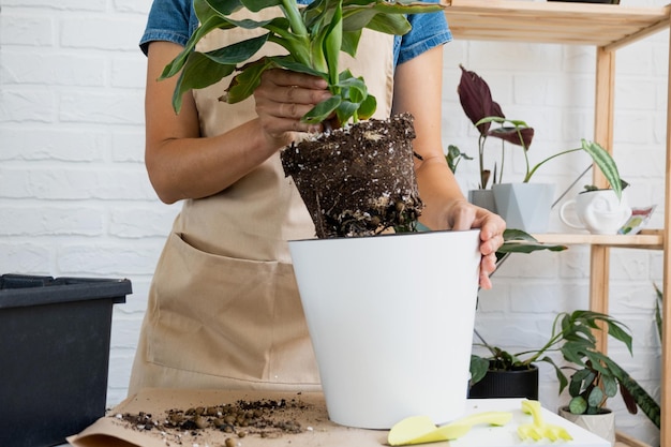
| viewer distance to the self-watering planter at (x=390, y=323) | 1.51 metres. |
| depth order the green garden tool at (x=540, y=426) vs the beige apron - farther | The beige apron. |
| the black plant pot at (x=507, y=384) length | 0.16 metres. |
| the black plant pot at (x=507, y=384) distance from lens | 2.83 metres. |
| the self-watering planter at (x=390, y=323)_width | 0.23 metres. |
